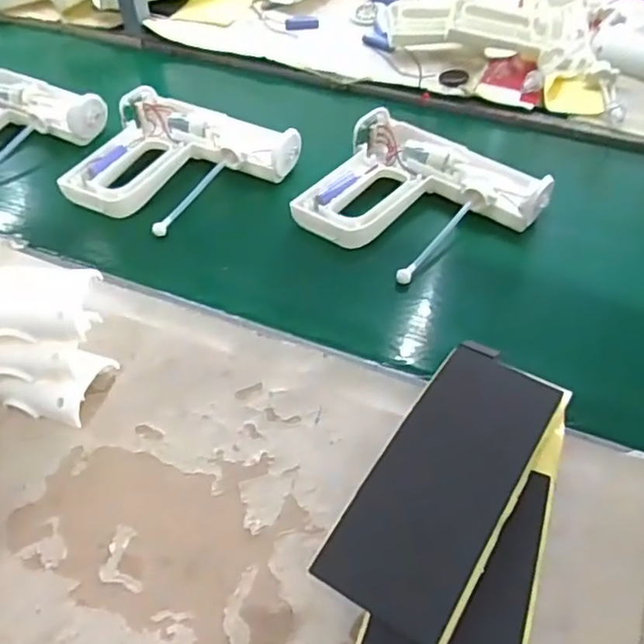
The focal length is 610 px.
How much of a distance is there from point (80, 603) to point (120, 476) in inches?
3.51

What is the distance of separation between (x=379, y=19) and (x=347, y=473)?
68.7cm

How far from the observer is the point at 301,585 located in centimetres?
40.8

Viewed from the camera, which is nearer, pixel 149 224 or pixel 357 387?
pixel 357 387

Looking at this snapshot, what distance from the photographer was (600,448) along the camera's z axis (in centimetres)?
46.2

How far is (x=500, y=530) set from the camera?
0.40 meters

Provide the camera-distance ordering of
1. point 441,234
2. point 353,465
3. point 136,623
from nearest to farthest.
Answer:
point 136,623, point 353,465, point 441,234

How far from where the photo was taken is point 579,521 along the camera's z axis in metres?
0.42

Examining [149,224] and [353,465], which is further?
[149,224]

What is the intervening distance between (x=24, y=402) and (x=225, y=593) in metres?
0.22

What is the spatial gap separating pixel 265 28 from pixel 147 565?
0.74 metres

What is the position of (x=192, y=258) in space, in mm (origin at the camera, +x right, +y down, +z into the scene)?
(-131, -64, 617)

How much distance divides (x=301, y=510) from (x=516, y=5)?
2.673ft

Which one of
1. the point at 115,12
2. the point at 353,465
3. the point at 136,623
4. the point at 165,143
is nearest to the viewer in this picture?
the point at 136,623

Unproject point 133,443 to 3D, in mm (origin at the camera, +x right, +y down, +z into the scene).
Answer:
(-147, 95, 476)

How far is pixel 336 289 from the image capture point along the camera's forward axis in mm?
584

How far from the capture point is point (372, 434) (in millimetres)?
468

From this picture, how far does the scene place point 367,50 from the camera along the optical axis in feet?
2.72

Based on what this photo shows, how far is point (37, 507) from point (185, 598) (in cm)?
13.5

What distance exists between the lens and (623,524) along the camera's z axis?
42.0 cm

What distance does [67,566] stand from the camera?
0.42 m

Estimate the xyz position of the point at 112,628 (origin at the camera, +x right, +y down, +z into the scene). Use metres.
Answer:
(-0.136, 0.200, 0.399)

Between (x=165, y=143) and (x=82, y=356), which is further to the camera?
(x=165, y=143)
